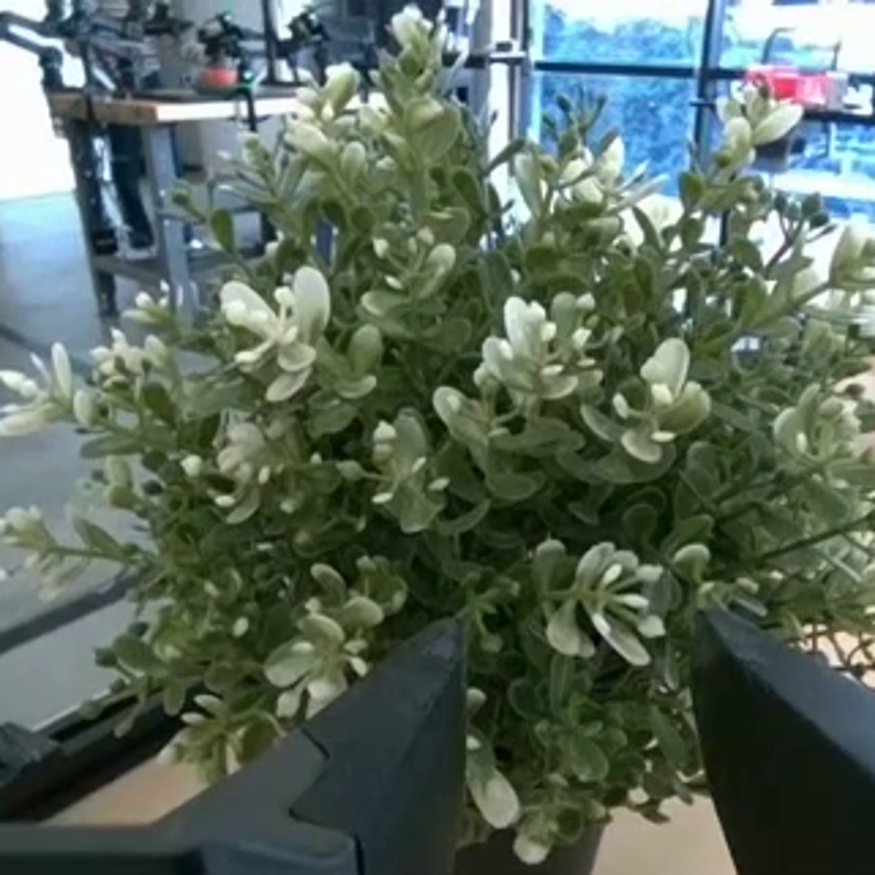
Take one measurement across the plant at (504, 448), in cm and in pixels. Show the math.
Actual size ≈ 14.8 cm
Opposite edges: (166, 710), (820, 205)
Apparent size = √((820 - 166)² + (710 - 205)²) = 826 px
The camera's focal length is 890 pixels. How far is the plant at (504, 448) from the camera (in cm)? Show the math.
Depth = focal length × actual size / apparent size = 890 × 14.8 / 826 = 15.9 cm
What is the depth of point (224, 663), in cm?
15.3
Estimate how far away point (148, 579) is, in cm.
17.7
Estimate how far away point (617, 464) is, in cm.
14.1
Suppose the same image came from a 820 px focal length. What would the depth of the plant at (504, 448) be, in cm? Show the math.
Depth = focal length × actual size / apparent size = 820 × 14.8 / 826 = 14.7 cm
